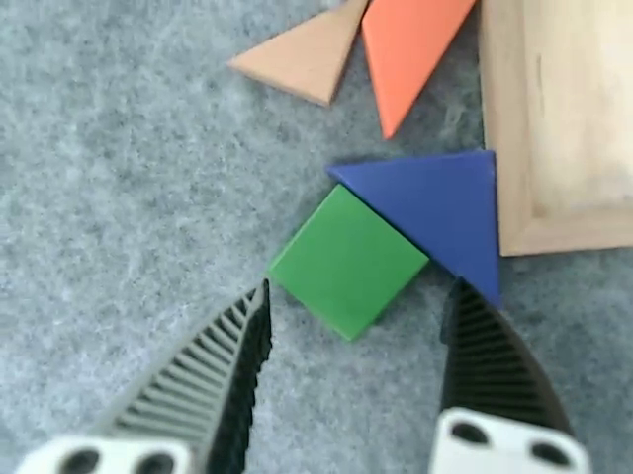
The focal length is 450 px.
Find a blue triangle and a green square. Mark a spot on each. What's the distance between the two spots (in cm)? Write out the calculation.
Blue triangle: pixel (440, 202), depth ≈ 13.2 cm
Green square: pixel (346, 261), depth ≈ 13.5 cm
Gap across the image ≈ 3.2 cm
Depth gap = 13.5 − 13.2 = 0.3 cm
Distance = √(gap across the image² + depth gap²) = √(3.2² + 0.3²) = 3.2 cm
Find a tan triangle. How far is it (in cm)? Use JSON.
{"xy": [302, 54], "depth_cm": 13.3}
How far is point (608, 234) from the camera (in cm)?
12.8
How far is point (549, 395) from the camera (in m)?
0.083
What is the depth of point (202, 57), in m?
0.144
